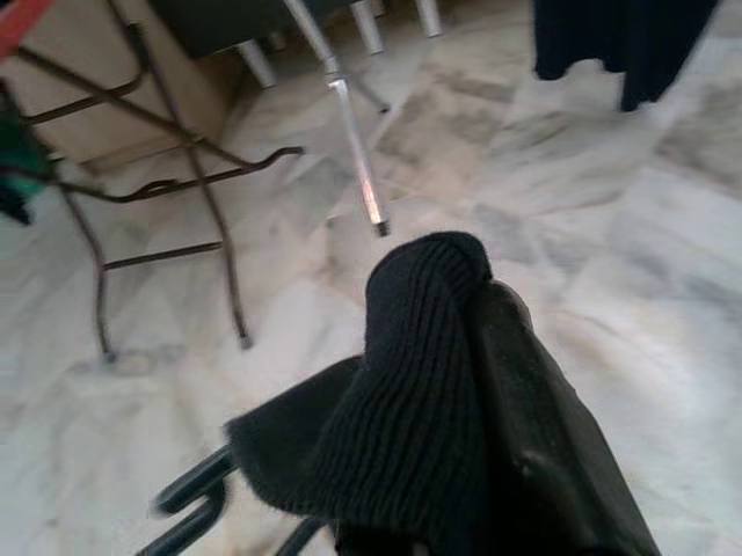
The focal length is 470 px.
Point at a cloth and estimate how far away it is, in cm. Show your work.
Location: (611, 37)
Edges: (537, 55), (688, 55)
Size in pixels = 688 − 537 = 151 px
Physical size ≈ 27.8 cm
Distance from the camera = focal length × physical size ÷ size in pixels = 470 × 27.8 ÷ 151 = 86.5 cm
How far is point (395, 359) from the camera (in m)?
0.064
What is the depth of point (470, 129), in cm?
113.3
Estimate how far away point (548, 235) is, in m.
0.902
